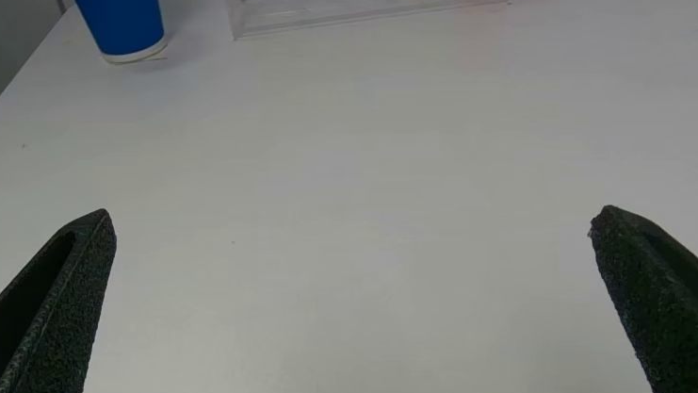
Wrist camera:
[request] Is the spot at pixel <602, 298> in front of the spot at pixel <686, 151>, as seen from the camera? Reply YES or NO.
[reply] YES.
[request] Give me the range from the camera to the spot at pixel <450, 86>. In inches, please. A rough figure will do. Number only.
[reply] 17
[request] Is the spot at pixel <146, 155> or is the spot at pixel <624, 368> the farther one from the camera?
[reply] spot at pixel <146, 155>
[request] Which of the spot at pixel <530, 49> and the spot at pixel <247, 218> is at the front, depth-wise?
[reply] spot at pixel <247, 218>
